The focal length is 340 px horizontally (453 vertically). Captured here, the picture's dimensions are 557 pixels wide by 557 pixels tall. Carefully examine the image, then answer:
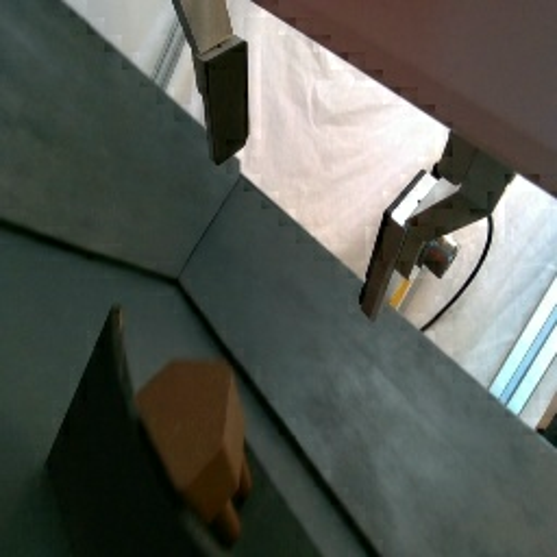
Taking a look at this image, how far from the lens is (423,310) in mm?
529

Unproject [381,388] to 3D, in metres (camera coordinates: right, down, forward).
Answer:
(0.123, 0.090, 0.380)

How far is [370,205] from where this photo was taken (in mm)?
610

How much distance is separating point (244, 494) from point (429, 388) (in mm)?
257

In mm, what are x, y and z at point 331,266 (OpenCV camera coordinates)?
(86, -15, 489)

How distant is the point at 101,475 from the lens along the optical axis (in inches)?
6.01

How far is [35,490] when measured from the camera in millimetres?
163

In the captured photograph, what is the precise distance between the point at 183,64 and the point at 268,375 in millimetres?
753

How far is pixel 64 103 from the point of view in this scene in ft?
1.177

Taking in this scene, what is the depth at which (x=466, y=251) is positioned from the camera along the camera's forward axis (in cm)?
51.3

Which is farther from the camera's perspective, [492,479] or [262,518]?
[492,479]

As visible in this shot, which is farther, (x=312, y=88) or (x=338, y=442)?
(x=312, y=88)

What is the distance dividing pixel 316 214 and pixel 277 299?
242mm

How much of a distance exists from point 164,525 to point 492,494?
32.5 cm

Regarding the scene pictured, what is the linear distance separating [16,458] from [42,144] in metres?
0.258

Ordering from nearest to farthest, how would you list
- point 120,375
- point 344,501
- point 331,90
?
1. point 120,375
2. point 344,501
3. point 331,90

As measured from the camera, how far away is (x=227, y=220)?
21.30 inches

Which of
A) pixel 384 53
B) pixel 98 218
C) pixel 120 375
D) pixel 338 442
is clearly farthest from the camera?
pixel 98 218

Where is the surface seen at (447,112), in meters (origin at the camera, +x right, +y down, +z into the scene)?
(0.039, -0.028, 0.074)

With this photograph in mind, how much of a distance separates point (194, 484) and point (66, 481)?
8.4 cm

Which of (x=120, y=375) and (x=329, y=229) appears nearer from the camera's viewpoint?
(x=120, y=375)

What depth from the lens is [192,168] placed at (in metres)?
0.517

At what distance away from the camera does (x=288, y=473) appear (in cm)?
31.5
